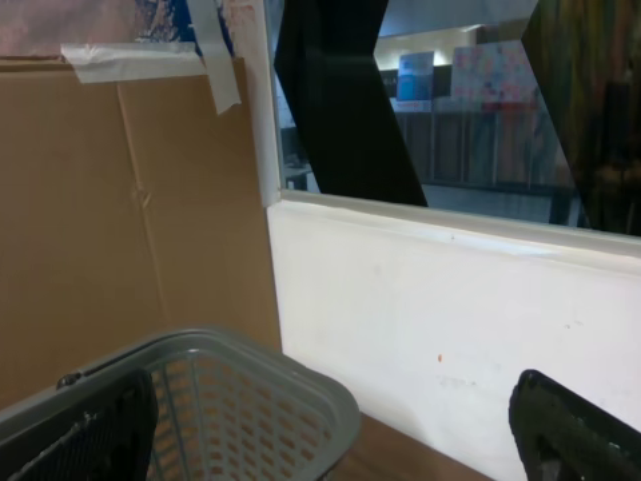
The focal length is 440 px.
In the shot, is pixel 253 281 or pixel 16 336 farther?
pixel 253 281

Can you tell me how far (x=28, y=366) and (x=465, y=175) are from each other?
23.66 inches

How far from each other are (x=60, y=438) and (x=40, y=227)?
21.49 inches

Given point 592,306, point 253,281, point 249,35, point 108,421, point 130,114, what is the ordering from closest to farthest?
point 108,421 → point 592,306 → point 130,114 → point 249,35 → point 253,281

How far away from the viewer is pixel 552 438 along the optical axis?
78mm

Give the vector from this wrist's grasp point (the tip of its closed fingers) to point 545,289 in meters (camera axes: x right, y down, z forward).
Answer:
(0.258, 0.022, 0.397)

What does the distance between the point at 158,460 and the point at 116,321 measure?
19.5 cm

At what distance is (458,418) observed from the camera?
629 millimetres

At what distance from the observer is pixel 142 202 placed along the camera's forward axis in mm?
611

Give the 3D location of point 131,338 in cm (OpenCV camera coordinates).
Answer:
(-27.5, 14.3, 63.5)

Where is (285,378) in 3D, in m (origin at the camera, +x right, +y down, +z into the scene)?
(-0.036, 0.140, 0.439)

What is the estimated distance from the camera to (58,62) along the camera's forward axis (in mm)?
509

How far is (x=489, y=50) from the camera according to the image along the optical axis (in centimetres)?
49.6

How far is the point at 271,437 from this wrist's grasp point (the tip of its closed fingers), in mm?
423

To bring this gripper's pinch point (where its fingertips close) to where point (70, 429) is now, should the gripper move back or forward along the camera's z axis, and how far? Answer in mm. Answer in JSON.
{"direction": "back", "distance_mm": 26}

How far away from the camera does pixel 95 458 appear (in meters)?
0.078

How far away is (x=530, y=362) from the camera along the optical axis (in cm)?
52.8

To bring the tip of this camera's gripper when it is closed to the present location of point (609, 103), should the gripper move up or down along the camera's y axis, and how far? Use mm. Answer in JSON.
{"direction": "up", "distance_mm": 173}

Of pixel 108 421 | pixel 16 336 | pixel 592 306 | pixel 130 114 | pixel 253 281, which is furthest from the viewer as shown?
pixel 253 281

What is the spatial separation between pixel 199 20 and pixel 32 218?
358mm

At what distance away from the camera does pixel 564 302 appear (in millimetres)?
481

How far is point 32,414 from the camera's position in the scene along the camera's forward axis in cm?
42.6

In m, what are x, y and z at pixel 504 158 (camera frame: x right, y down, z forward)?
(0.223, -0.100, 0.521)

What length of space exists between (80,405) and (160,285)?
0.612m

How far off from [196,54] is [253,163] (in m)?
0.190

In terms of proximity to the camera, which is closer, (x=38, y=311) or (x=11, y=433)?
(x=11, y=433)

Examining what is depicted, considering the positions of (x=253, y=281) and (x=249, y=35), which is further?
(x=253, y=281)
